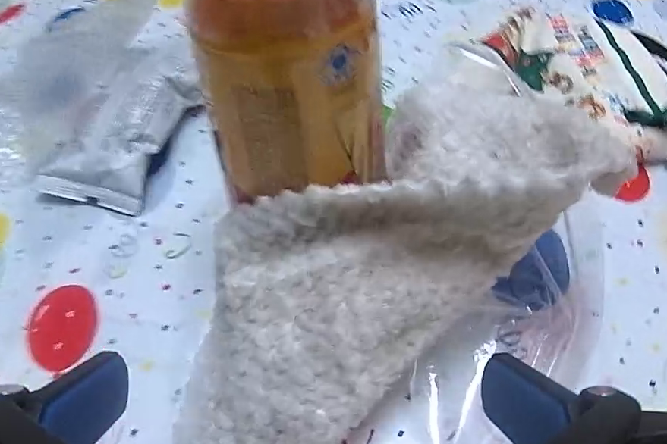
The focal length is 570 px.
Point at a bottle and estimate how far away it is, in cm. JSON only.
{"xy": [280, 15], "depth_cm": 15.6}
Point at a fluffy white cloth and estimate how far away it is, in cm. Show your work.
Pixel: (335, 286)
Edges: (275, 197), (418, 353)
Apparent span = √((418 − 275)² + (353 − 197)²) = 212 px
Real span ≈ 7.6 cm
Distance from the camera = focal length × real span / apparent span = 570 × 7.6 / 212 = 20.4 cm
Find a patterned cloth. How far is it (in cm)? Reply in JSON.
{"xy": [10, 286], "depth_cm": 28.4}
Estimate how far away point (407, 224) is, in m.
0.19
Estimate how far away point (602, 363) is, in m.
0.22
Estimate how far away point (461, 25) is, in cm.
39.1
